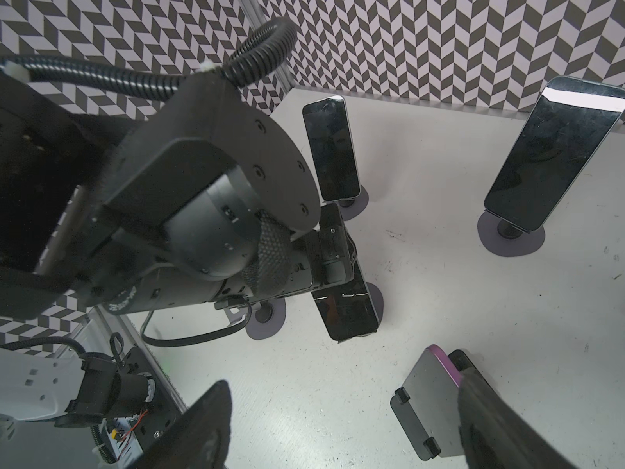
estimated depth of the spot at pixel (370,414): 32.7 centimeters.
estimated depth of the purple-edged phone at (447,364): 17.9 centimeters.
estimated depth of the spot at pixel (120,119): 14.3 centimeters.
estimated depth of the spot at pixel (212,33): 68.7 centimeters.
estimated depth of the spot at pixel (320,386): 37.2 centimeters.
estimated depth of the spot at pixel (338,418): 34.2 centimeters.
